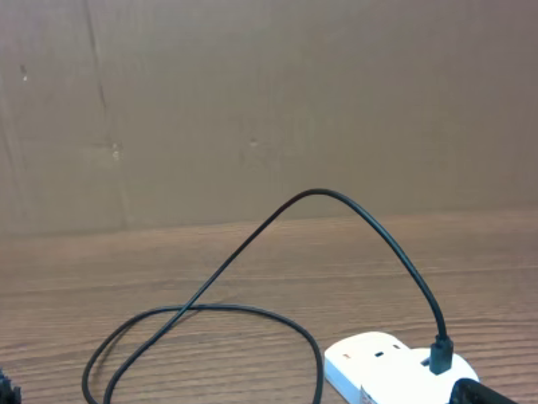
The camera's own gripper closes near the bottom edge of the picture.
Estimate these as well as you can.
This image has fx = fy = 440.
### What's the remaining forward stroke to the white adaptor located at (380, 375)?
13.8 centimeters.

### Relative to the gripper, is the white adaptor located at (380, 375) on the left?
No.

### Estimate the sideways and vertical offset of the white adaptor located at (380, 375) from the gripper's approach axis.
Right 8.7 centimeters / down 11.6 centimeters.

